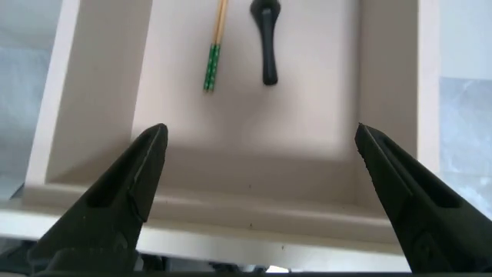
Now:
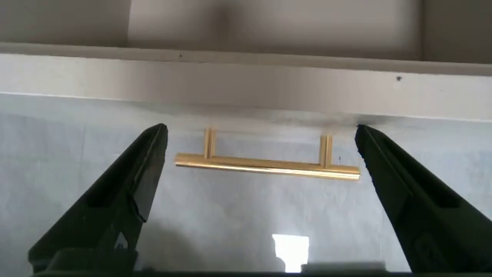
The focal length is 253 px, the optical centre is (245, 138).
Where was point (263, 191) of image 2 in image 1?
hidden
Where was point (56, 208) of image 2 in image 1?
hidden
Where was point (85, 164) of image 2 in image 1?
hidden
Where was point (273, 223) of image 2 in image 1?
hidden
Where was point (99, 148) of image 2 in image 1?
hidden
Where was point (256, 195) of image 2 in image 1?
hidden
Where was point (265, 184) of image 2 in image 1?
hidden
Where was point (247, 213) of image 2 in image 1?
hidden
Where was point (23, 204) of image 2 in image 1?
hidden
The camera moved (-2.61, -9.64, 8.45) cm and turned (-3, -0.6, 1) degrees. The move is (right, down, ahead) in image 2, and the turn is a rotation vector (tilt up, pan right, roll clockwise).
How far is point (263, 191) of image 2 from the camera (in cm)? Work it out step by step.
Match in image 1: hidden, so can't triangulate
Depth by eye ≈ 59.6 cm
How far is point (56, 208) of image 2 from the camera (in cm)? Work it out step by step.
Match in image 1: hidden, so can't triangulate
Depth by eye ≈ 70.4 cm
